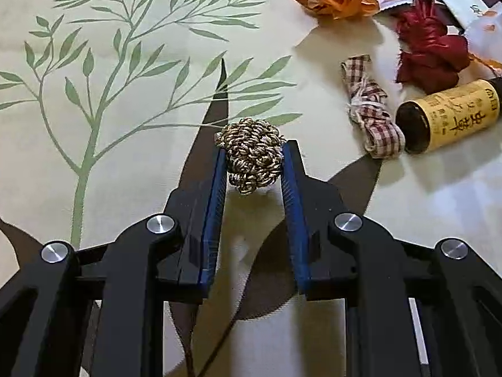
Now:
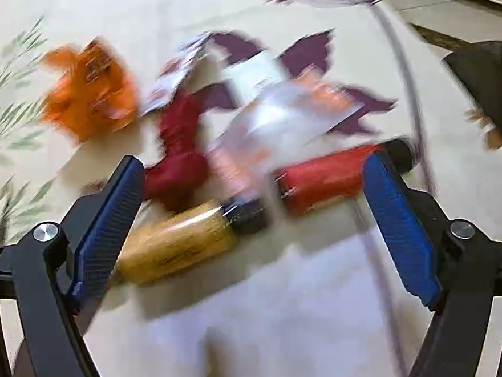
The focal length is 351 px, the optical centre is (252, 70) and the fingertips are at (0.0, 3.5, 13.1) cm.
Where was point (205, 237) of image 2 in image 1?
[488, 104]
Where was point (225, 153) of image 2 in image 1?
[476, 47]
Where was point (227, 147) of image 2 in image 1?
[473, 44]
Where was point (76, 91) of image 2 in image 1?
out of view
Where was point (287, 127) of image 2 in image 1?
out of view
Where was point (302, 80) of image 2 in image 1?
out of view
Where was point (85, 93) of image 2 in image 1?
out of view
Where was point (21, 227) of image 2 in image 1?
[252, 101]
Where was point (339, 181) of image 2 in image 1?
out of view
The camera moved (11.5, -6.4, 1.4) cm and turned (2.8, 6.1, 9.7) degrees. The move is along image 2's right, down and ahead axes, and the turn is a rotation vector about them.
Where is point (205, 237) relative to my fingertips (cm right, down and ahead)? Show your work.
Same point in image 1: (488, 104)
Lens distortion: too large to triangulate
Estimated depth: about 13.2 cm
Right of the camera: about -2.0 cm
Down from the camera: about 6.9 cm
From the fingertips = (right, down, depth) - fingertips = (-2.0, 6.9, 13.2) - (0.0, 3.5, 13.1) = (-2.0, 3.4, 0.1) cm
Would the fingertips close on that exact spot? no
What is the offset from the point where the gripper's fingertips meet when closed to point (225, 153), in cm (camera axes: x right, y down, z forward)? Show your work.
Same point in image 1: (476, 47)
Lens distortion: too large to triangulate
Estimated depth: about 16.3 cm
Right of the camera: about -1.3 cm
Down from the camera: about 4.0 cm
From the fingertips = (right, down, depth) - fingertips = (-1.3, 4.0, 16.3) - (0.0, 3.5, 13.1) = (-1.3, 0.5, 3.2) cm
Would the fingertips close on that exact spot? no
